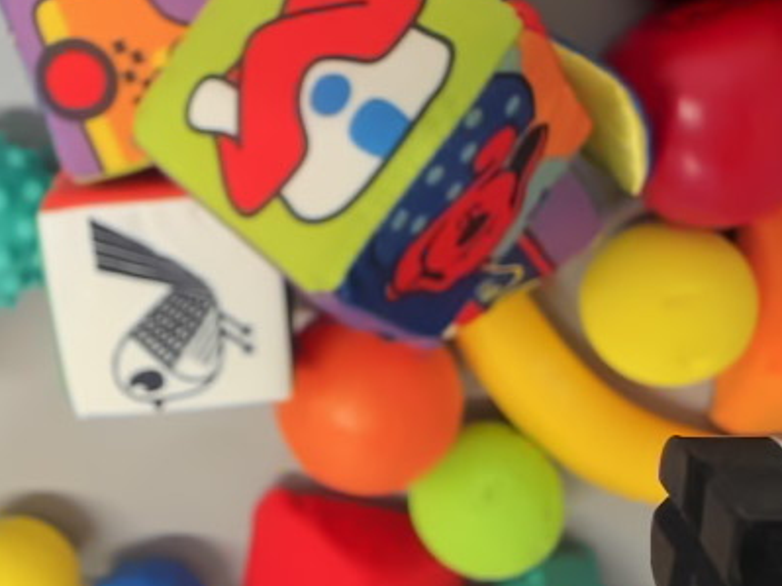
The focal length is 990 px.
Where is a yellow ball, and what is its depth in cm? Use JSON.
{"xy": [669, 294], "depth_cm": 35.6}
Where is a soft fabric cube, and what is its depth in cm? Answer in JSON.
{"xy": [365, 104], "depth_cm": 22.3}
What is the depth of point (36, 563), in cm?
41.5
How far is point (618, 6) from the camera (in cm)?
37.4
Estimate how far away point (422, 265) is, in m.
0.242
